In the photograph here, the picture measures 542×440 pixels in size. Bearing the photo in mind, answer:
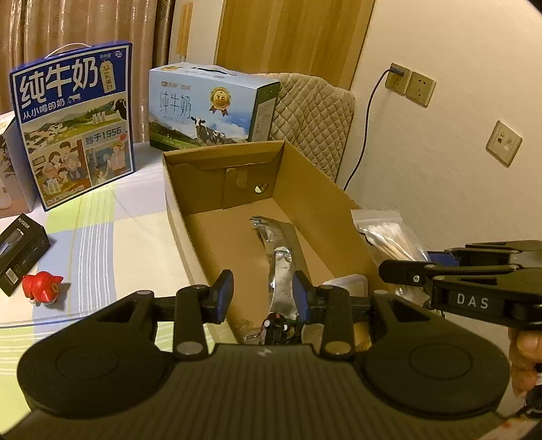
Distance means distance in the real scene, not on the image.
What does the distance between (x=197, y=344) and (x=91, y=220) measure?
0.433 m

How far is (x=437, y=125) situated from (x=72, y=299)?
90.7cm

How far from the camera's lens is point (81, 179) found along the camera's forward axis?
402 mm

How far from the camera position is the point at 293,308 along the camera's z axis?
10.93 inches

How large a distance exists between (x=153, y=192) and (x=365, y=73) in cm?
77.4

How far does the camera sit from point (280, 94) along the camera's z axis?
65.4 centimetres

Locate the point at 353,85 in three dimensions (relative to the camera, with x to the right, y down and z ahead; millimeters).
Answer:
(323, -472, 796)

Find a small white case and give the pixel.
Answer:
(349, 286)

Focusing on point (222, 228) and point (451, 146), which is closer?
point (222, 228)

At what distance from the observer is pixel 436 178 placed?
615 mm

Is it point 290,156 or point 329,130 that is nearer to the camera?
point 290,156

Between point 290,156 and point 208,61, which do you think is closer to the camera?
point 290,156

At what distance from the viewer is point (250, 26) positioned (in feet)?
1.707

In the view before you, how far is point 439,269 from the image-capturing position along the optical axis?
0.439ft

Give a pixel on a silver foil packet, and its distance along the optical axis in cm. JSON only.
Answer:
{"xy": [279, 257], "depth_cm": 32.8}

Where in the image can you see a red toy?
[42,286]

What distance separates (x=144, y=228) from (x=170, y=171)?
0.376ft

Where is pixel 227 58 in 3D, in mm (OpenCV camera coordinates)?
(-95, -403, 559)

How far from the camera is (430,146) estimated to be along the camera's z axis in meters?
0.608

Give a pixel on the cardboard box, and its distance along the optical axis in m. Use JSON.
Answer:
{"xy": [315, 203], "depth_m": 0.396}

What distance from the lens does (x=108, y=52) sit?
302 millimetres

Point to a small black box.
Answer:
(19, 252)
